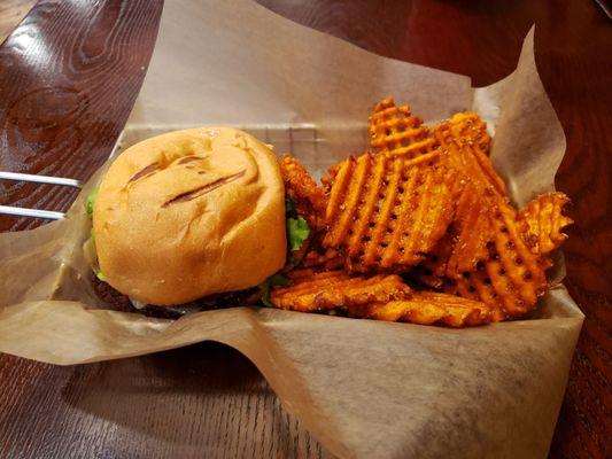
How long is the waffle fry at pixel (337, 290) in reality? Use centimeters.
7.5
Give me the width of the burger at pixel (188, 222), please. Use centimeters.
11.0
